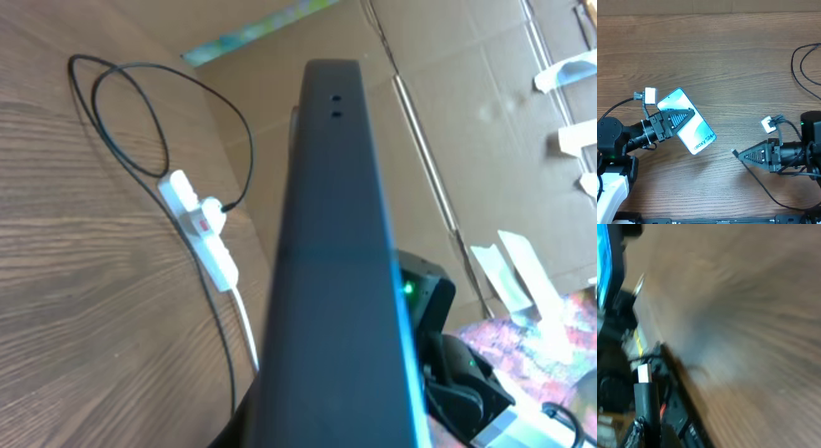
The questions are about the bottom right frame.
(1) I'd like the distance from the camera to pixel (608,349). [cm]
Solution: The range from the camera to pixel (608,349) is 40.2 centimetres.
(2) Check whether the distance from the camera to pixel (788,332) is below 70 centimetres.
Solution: Yes
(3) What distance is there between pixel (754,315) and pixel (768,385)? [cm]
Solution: Straight-line distance, pixel (754,315) to pixel (768,385): 10.1 centimetres.
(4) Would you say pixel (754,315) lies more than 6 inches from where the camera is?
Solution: Yes
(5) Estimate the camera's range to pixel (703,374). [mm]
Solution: From the viewpoint of this photo, pixel (703,374) is 418 millimetres away.
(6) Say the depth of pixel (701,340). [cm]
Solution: In this image, the depth of pixel (701,340) is roughly 45.8 centimetres.
